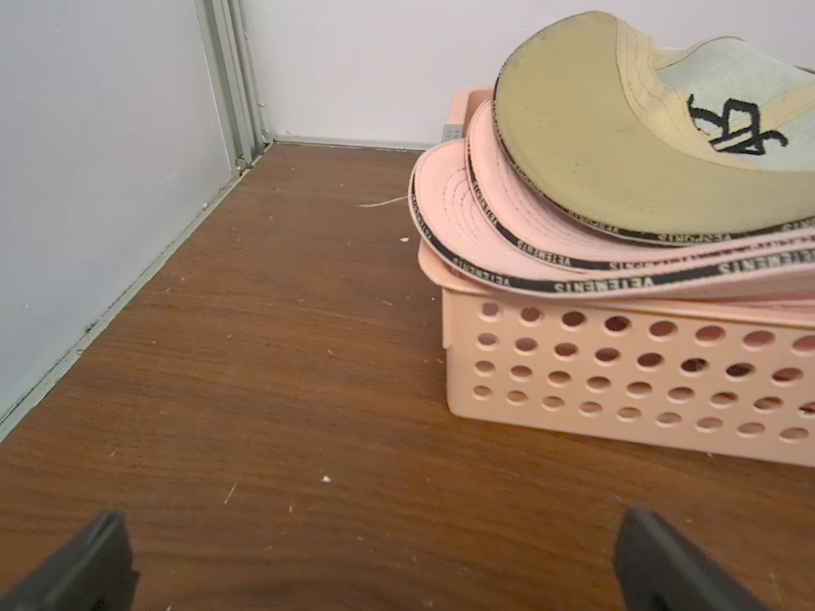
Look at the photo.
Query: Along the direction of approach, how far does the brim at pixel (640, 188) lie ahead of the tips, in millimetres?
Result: 123mm.
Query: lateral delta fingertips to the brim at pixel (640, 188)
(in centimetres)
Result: 11.0cm right.
